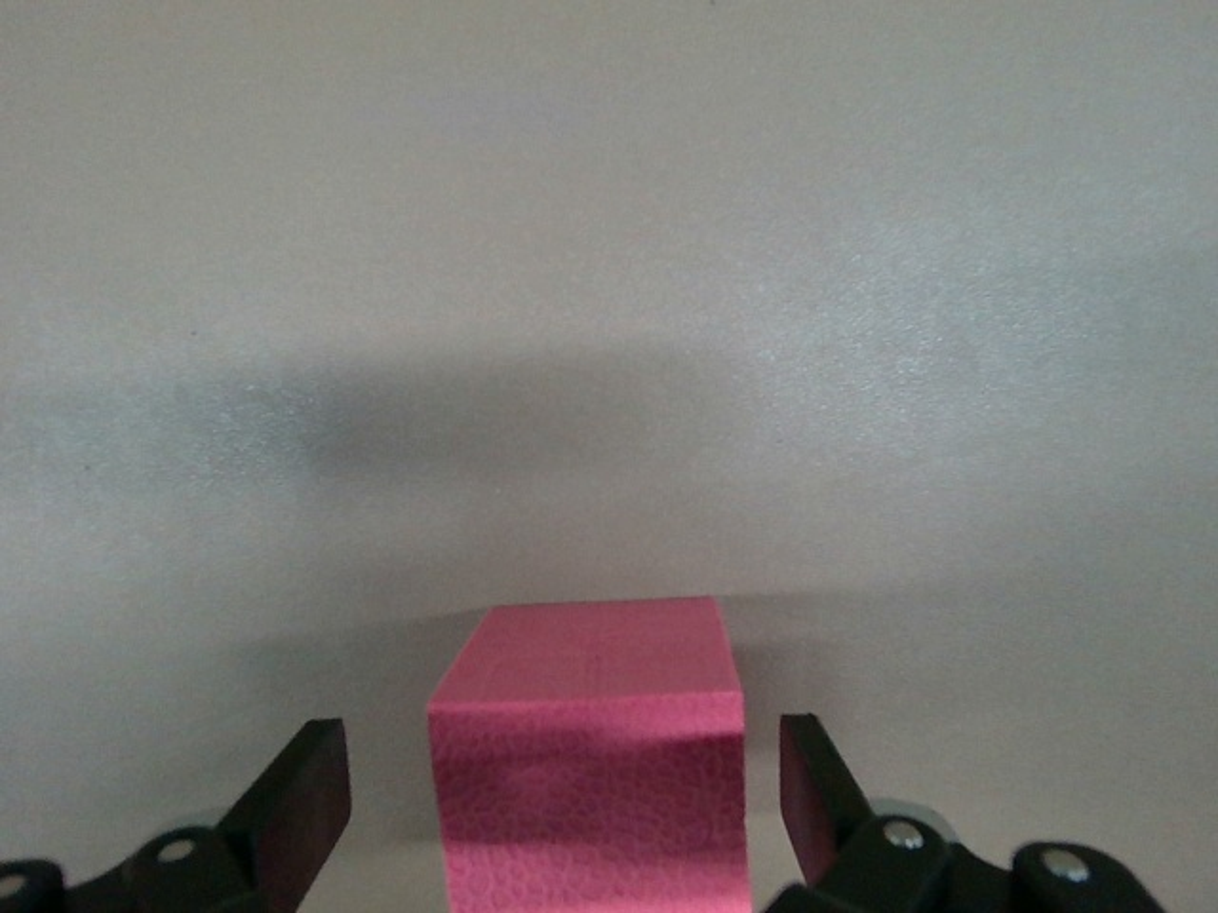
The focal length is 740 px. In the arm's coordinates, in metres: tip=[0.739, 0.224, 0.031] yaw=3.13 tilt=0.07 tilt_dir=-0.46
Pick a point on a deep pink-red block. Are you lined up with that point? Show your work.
Deep pink-red block: pixel (585, 721)
Going straight down, the gripper lands at: (564, 727)
Offset right in the image ~ 0.008 m
Offset up in the image ~ 0.014 m
Image right, in the arm's axes = (cos(yaw), sin(yaw)) = (cos(3.13), sin(3.13)) = (-1.000, 0.012)
Image up, in the arm's axes = (-sin(yaw), cos(yaw)) = (-0.012, -1.000)
Move = offset right * image right + offset up * image up = 0.008 * (-1.000, 0.012) + 0.014 * (-0.012, -1.000) = (-0.008, -0.014) m
Target = tip + move = (0.739, 0.224) + (-0.008, -0.014) = (0.731, 0.210) m
Distance to move = sqrt((-0.008)**2 + (-0.014)**2) = 0.016 m
Lined up (within 0.02 m)? 0.016 < 0.02, so yes
